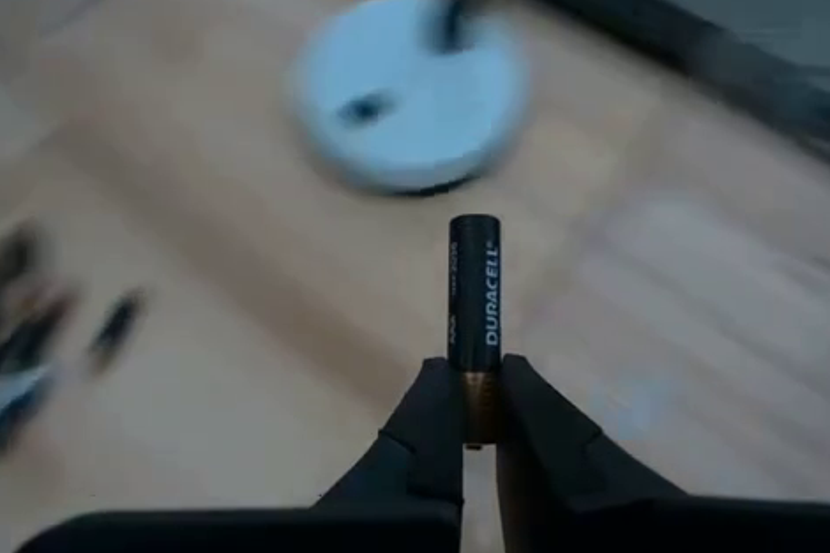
<question>What's the physical length of the black-and-copper battery in meters? Tell me briefly.</question>
<answer>0.043 m, roughly.</answer>
<question>How far into the scene is the black-and-copper battery, counting from the camera in meters? Tell me briefly.</question>
<answer>About 0.109 m.</answer>
